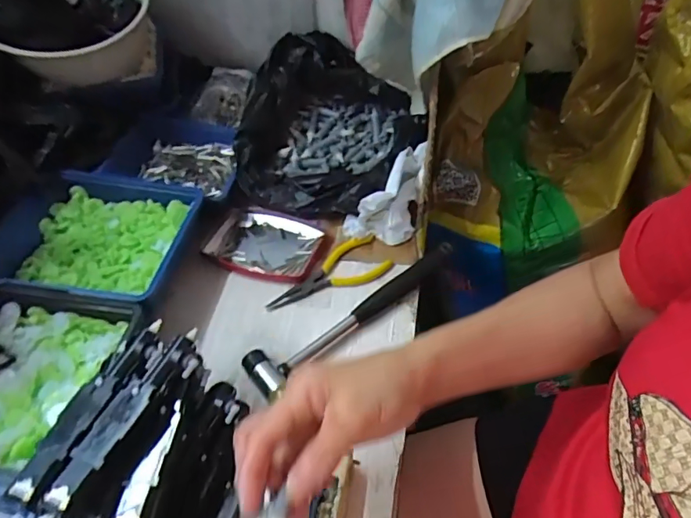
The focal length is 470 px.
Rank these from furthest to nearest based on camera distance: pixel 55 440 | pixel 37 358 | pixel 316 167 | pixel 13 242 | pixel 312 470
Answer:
1. pixel 316 167
2. pixel 13 242
3. pixel 37 358
4. pixel 55 440
5. pixel 312 470

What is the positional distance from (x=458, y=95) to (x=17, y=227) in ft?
1.655

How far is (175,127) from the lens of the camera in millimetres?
589

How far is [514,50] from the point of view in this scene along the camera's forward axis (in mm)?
626

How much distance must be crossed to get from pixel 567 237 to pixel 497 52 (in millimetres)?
262

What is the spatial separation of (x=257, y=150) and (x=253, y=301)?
187mm

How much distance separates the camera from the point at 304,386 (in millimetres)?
276

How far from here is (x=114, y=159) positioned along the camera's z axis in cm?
57.5

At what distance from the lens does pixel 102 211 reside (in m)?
0.517

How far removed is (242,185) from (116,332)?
20.4 cm

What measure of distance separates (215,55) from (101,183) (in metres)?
0.289

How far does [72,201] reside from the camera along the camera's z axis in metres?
0.521

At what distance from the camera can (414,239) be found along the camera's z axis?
489 mm

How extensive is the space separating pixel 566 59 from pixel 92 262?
74.3 cm

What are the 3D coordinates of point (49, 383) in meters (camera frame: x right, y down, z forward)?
(-0.228, 0.096, 0.392)

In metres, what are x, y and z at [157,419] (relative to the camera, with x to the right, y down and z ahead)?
(-0.122, 0.105, 0.324)

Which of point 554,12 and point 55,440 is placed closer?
point 55,440

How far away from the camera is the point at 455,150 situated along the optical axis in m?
0.616

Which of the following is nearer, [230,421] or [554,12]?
[230,421]

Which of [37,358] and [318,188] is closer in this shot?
[37,358]

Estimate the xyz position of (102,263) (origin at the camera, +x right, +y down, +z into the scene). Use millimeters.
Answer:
(-231, 4, 477)

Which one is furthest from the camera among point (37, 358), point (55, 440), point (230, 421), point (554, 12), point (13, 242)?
point (554, 12)

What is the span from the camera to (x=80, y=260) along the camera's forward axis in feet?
1.564
